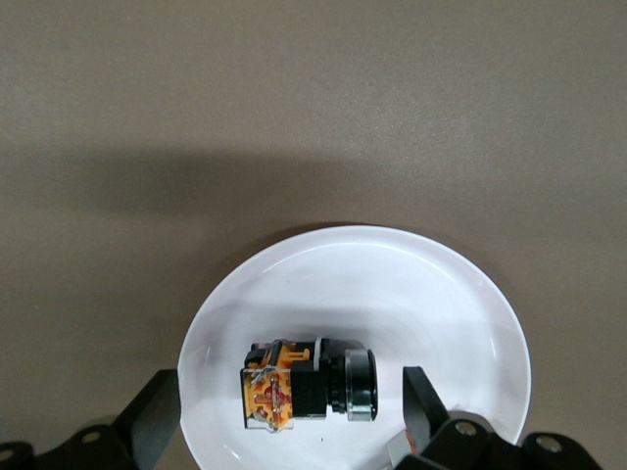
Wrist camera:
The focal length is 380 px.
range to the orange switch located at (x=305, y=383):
18.2 centimeters
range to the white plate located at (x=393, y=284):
19.8 centimeters
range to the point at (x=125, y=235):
19.7 centimeters
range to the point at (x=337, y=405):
18.5 centimeters
